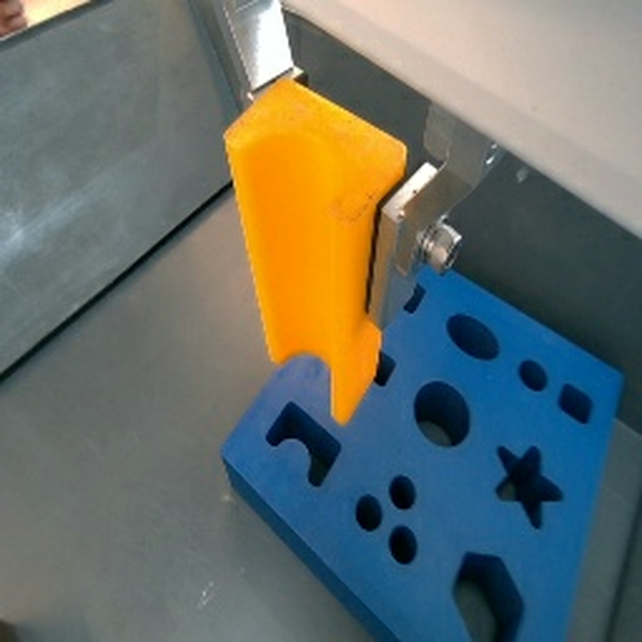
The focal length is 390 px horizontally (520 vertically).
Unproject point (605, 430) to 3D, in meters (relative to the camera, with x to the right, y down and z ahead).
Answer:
(0.219, 0.061, 0.290)

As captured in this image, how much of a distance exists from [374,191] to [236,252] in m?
0.370

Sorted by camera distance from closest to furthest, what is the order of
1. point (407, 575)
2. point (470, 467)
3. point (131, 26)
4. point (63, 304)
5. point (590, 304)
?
point (407, 575), point (470, 467), point (590, 304), point (63, 304), point (131, 26)

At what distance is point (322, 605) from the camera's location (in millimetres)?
284

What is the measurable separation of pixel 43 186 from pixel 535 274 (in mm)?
495

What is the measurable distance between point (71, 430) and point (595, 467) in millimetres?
430

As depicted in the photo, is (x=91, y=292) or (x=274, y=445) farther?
(x=91, y=292)

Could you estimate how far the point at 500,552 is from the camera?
0.251 meters

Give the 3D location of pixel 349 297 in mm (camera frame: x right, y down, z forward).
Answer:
(12, -6, 125)

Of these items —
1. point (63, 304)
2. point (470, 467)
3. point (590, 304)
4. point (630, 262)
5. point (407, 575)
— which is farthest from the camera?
point (63, 304)

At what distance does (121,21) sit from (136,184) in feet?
0.496

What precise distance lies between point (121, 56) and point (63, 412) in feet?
1.031

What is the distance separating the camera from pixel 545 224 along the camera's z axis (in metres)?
0.338

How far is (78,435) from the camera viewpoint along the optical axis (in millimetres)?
352

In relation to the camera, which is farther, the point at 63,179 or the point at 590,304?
the point at 63,179

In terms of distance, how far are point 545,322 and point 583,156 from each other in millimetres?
350

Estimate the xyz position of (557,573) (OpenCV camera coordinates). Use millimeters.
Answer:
(155, 120, 245)

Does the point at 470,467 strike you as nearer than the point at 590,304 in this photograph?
Yes

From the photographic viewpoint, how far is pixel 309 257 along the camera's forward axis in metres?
0.143

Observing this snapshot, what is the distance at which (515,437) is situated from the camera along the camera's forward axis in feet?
0.949

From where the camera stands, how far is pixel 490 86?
0.069 metres

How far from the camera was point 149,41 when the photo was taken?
0.476 metres

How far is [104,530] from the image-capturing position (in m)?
0.312
